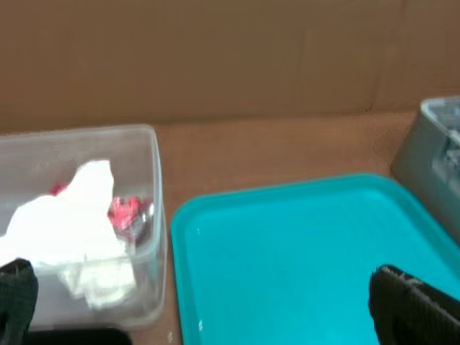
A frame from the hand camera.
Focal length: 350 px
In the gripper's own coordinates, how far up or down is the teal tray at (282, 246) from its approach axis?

The up/down move of the end effector in its own frame that lines it up with the teal tray at (282, 246) is 19.6 cm down.

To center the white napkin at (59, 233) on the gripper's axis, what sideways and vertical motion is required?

You'd move 15.5 cm to the left and 16.6 cm down.

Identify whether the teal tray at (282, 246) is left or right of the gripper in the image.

Going by the photo, right.

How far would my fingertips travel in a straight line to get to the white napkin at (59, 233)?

About 32.1 cm straight-line.

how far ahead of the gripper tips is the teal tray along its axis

24.1 cm from the fingertips.

